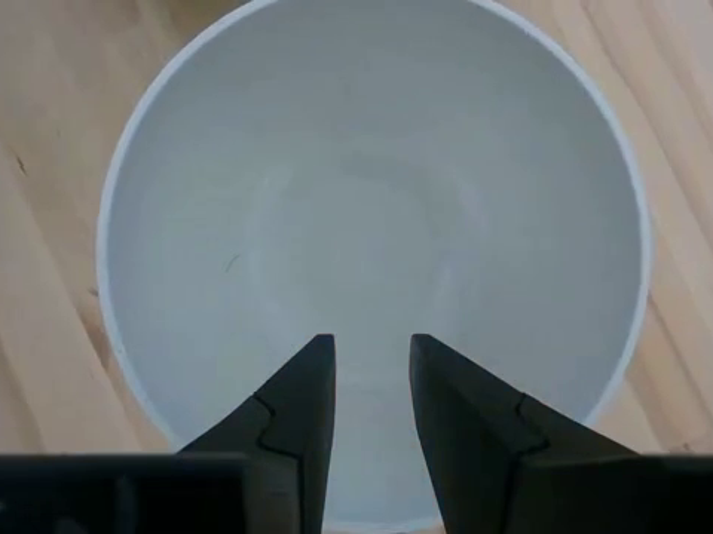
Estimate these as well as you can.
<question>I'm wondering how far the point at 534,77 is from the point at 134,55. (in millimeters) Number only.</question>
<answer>198</answer>
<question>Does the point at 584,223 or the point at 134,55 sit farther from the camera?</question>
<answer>point at 134,55</answer>
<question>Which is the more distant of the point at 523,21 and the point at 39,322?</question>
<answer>point at 39,322</answer>
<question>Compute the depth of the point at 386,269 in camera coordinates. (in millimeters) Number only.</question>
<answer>233</answer>
